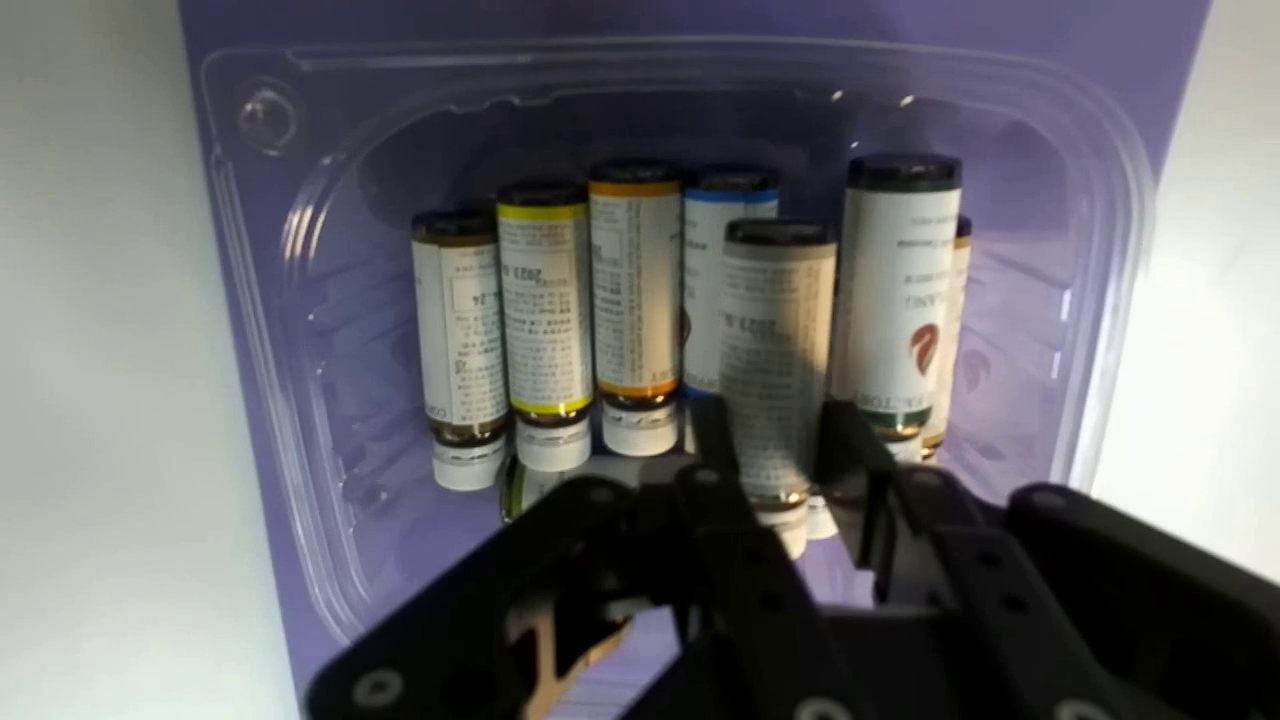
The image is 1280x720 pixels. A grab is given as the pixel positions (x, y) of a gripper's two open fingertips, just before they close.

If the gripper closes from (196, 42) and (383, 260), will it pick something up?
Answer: Yes

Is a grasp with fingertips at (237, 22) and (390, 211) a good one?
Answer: Yes

